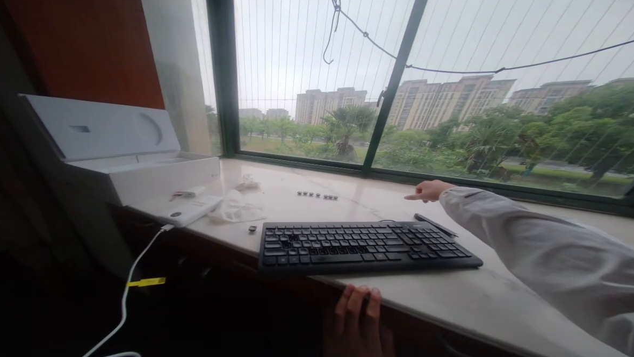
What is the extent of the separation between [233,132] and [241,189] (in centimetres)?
72.6

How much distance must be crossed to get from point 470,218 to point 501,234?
0.151 ft

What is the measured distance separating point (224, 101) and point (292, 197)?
3.066ft

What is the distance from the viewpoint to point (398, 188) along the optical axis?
0.869 meters

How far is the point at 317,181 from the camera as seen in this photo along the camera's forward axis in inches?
30.88

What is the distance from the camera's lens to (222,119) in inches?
40.27

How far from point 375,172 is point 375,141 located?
207 mm

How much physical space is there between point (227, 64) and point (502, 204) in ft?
4.401

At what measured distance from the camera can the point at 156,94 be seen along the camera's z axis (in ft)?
1.841

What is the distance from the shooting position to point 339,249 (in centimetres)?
32.5

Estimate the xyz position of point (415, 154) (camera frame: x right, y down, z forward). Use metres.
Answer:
(2.621, -0.849, 4.888)

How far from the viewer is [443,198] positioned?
39.3cm

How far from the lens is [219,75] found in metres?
0.905

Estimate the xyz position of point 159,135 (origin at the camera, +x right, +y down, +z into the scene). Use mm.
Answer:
(-639, -231, 605)

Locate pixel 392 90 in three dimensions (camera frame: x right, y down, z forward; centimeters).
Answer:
(30.2, -47.8, 73.3)

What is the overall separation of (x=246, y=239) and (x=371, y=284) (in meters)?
0.249

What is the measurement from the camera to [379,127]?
0.818 m

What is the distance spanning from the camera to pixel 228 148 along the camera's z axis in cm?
110.0
